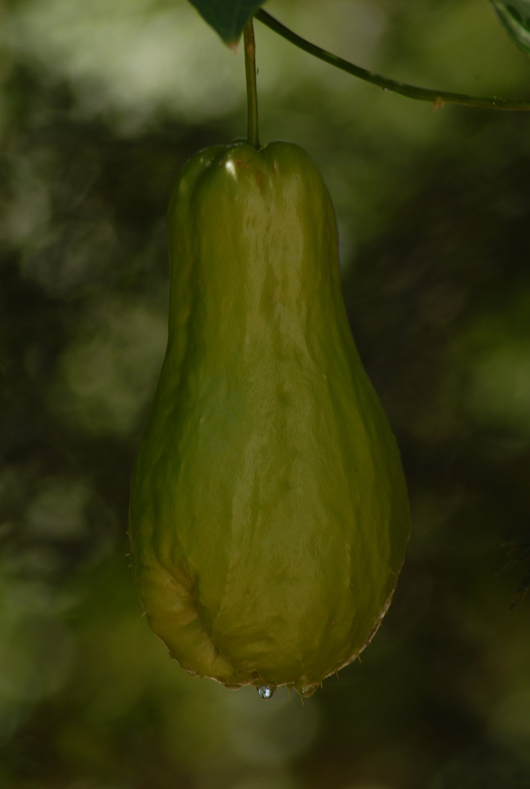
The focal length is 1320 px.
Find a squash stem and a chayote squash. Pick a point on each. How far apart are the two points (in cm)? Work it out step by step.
Squash stem: pixel (251, 83), depth ≈ 36.5 cm
Chayote squash: pixel (264, 438), depth ≈ 34.7 cm
Difference across the image ≈ 9.8 cm
Depth difference = 36.5 − 34.7 = 1.8 cm
Distance = √(difference across the image² + depth difference²) = √(9.8² + 1.8²) = 10.0 cm
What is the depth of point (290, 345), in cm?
36.1
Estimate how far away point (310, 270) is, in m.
0.372
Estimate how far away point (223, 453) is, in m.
0.347
